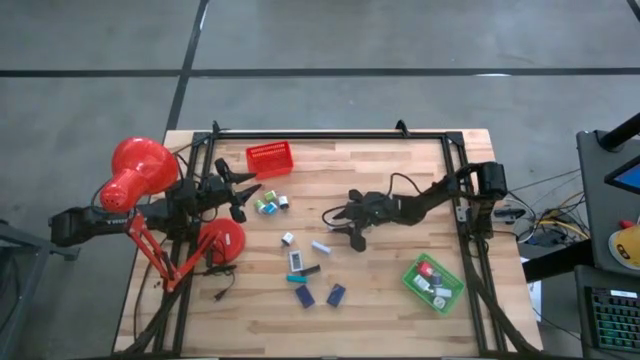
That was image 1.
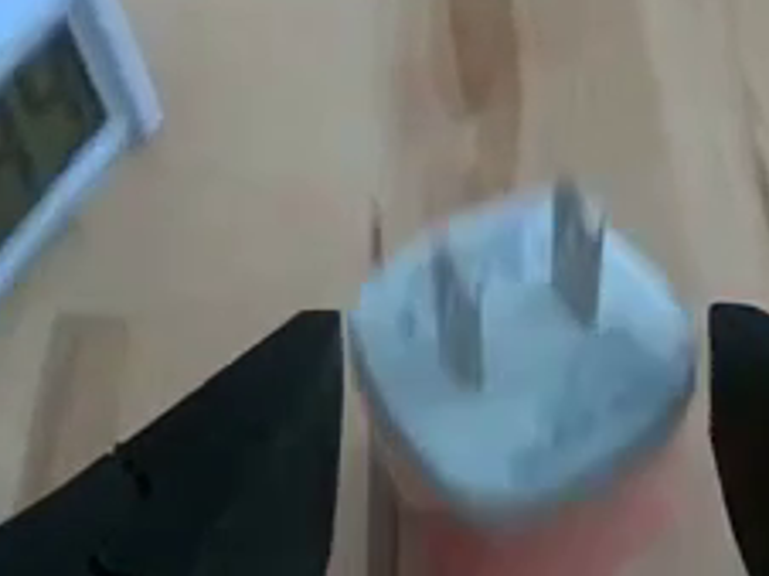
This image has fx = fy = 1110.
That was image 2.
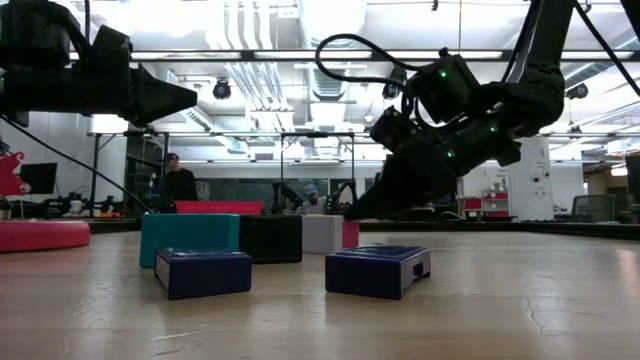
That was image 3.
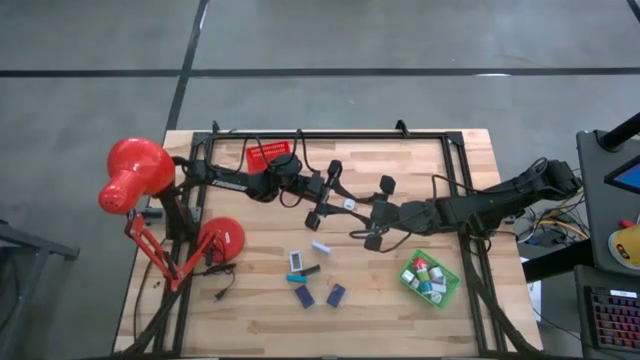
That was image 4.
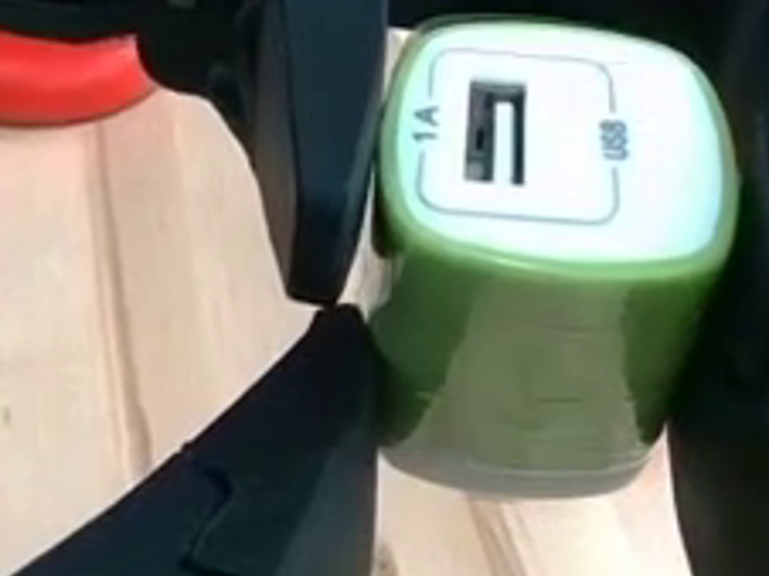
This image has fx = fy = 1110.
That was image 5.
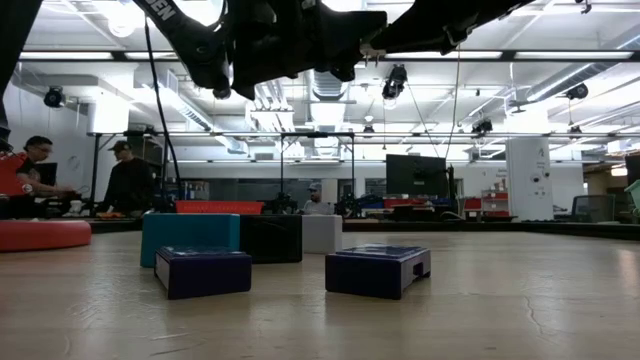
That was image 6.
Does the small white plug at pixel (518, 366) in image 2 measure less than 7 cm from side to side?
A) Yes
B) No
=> A)
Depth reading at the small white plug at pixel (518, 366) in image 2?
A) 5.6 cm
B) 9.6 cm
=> B)
